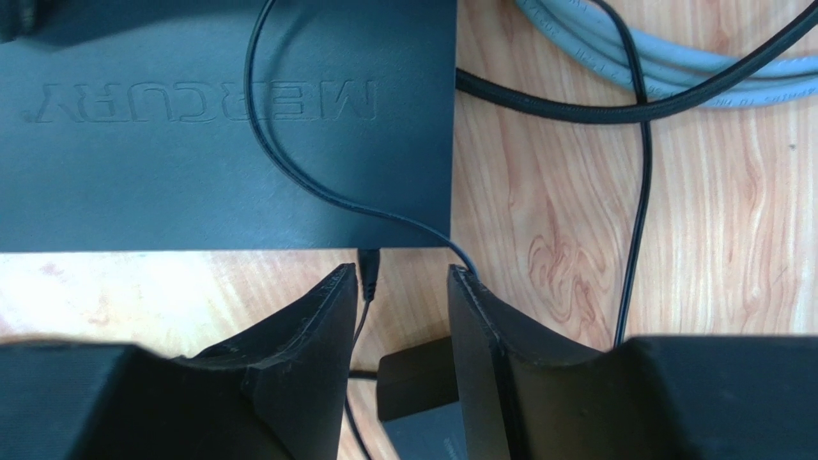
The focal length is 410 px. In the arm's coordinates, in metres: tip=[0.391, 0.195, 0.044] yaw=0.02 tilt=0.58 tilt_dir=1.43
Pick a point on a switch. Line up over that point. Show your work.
Switch: pixel (192, 172)
Going straight down, the gripper lands at: (396, 249)
Error right in the image ≈ -0.067 m
Error up in the image ≈ 0.039 m
Image right, in the arm's axes = (cos(yaw), sin(yaw)) = (cos(0.02), sin(0.02)) = (1.000, 0.020)
Image up, in the arm's axes = (-sin(yaw), cos(yaw)) = (-0.020, 1.000)
Move = error right · image right + error up · image up = -0.067 · (1.000, 0.020) + 0.039 · (-0.020, 1.000) = (-0.068, 0.038) m
New position = tip + move = (0.391, 0.195) + (-0.068, 0.038) = (0.323, 0.233) m
Distance to move = √((-0.068)² + 0.038²) = 0.078 m
Already lined up (within 0.02 m)? 0.078 ≥ 0.02, so no
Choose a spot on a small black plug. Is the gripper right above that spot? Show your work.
Small black plug: pixel (369, 264)
Going straight down, the gripper lands at: (396, 249)
Error right in the image ≈ -0.012 m
Error up in the image ≈ -0.002 m
Image right, in the arm's axes = (cos(yaw), sin(yaw)) = (cos(0.02), sin(0.02)) = (1.000, 0.020)
Image up, in the arm's axes = (-sin(yaw), cos(yaw)) = (-0.020, 1.000)
Move = error right · image right + error up · image up = -0.012 · (1.000, 0.020) + (-0.002) · (-0.020, 1.000) = (-0.012, -0.002) m
New position = tip + move = (0.391, 0.195) + (-0.012, -0.002) = (0.379, 0.193) m
Distance to move = √((-0.012)² + (-0.002)²) = 0.012 m
Lined up (within 0.02 m)? 0.012 < 0.02, so yes
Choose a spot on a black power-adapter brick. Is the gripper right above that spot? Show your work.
Black power-adapter brick: pixel (418, 383)
Going straight down, the gripper lands at: (396, 249)
Error right in the image ≈ 0.005 m
Error up in the image ≈ -0.045 m
Image right, in the arm's axes = (cos(yaw), sin(yaw)) = (cos(0.02), sin(0.02)) = (1.000, 0.020)
Image up, in the arm's axes = (-sin(yaw), cos(yaw)) = (-0.020, 1.000)
Move = error right · image right + error up · image up = 0.005 · (1.000, 0.020) + (-0.045) · (-0.020, 1.000) = (0.006, -0.045) m
New position = tip + move = (0.391, 0.195) + (0.006, -0.045) = (0.397, 0.150) m
Distance to move = √(0.006² + (-0.045)²) = 0.045 m
Lined up (within 0.02 m)? 0.045 ≥ 0.02, so no
